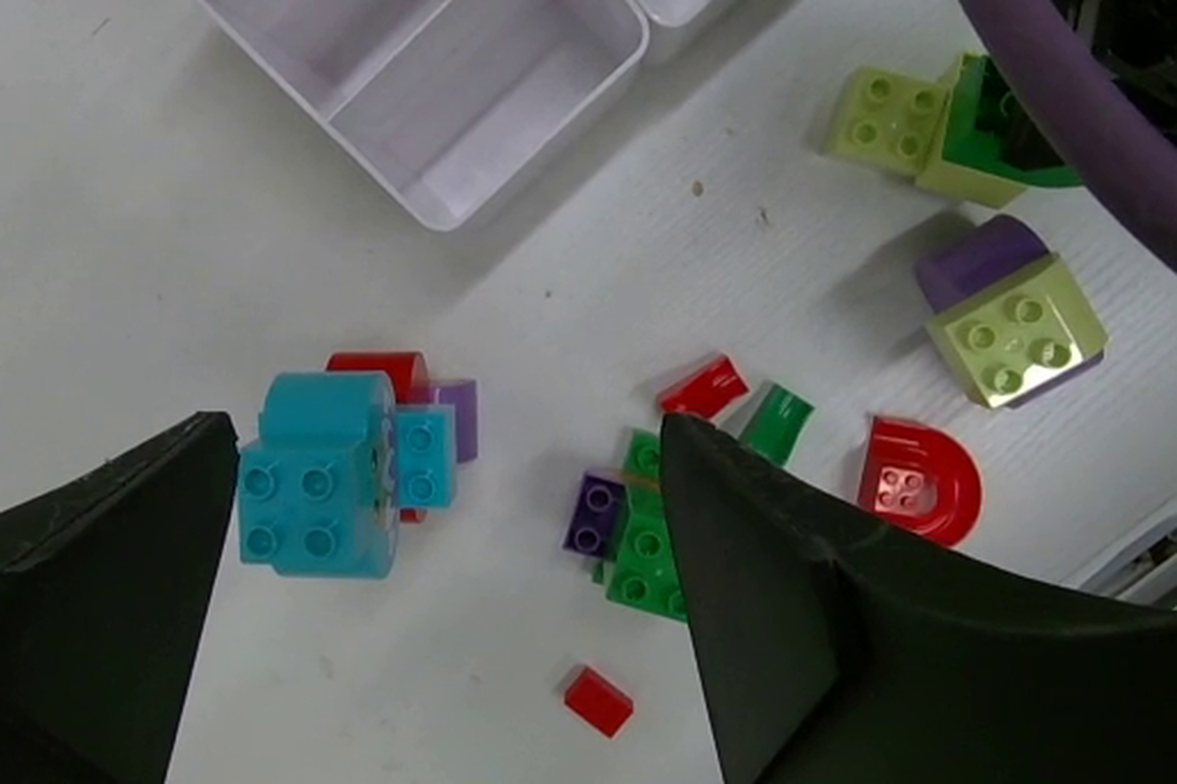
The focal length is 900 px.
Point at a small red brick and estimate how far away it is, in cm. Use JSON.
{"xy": [599, 700], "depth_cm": 36.2}
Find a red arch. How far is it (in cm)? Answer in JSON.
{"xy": [919, 481], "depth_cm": 33.3}
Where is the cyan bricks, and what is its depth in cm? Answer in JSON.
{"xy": [321, 481], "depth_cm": 23.6}
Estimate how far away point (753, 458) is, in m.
0.12
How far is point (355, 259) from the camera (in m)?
0.37
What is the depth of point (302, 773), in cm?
38.9
